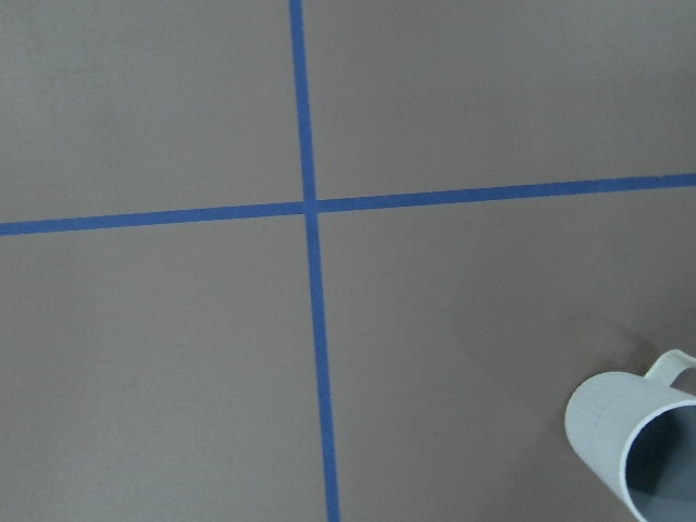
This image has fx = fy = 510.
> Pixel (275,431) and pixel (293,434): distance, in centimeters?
around 1.4 centimeters
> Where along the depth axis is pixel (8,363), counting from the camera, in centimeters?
around 40.3 centimeters
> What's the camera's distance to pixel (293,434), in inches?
around 15.4 inches
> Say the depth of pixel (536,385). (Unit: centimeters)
around 38.4 centimeters
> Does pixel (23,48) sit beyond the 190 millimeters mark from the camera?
yes
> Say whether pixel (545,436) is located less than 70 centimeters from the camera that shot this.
yes
